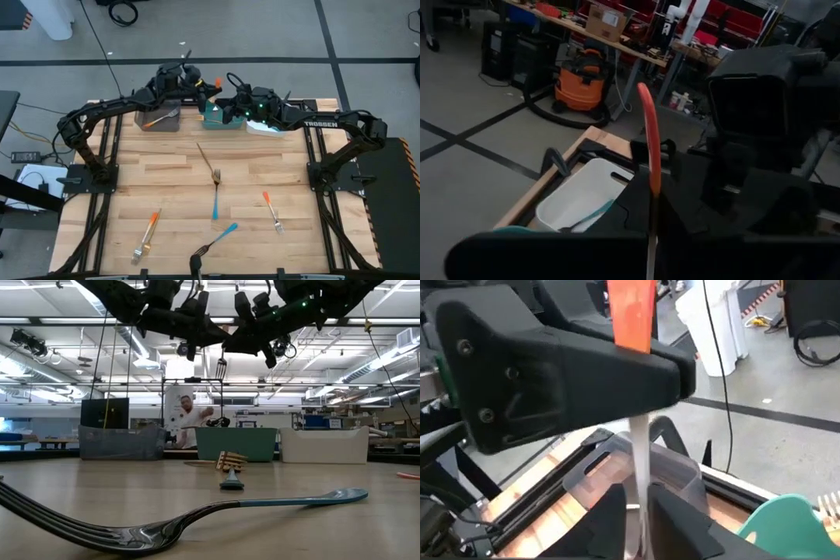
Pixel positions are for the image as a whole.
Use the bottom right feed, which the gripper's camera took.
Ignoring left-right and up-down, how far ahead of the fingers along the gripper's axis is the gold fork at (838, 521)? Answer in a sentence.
That'd be 134 mm.

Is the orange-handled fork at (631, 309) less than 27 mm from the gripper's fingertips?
no

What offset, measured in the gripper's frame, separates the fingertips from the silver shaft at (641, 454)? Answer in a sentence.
It needs 0 mm to the right, 15 mm up and 1 mm forward.

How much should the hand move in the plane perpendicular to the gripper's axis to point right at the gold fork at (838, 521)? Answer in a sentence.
Move 195 mm to the right and 106 mm down to align with the gold fork at (838, 521).

